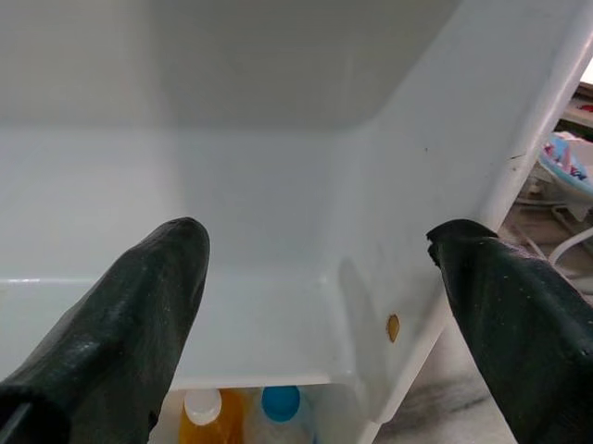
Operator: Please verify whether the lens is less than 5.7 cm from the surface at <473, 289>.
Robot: nope
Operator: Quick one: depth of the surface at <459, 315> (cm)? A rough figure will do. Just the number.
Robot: 9
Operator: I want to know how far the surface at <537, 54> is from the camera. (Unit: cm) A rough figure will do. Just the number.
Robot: 9
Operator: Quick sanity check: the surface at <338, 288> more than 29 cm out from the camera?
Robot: nope
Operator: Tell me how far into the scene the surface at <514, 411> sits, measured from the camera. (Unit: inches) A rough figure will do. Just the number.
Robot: 3
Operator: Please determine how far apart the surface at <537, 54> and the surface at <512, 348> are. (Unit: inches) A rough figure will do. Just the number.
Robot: 3
